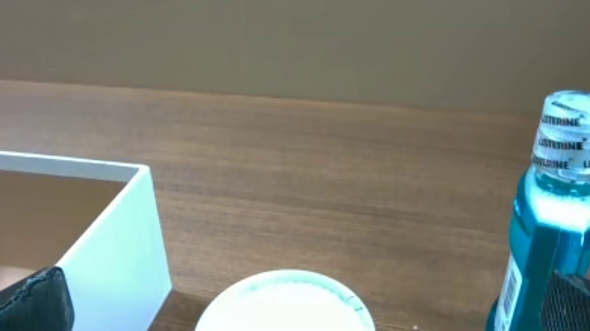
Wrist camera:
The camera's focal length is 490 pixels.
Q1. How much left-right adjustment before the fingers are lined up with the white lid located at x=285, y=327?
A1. Maybe 0.6 inches to the left.

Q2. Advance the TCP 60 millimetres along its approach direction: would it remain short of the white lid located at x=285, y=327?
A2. Yes

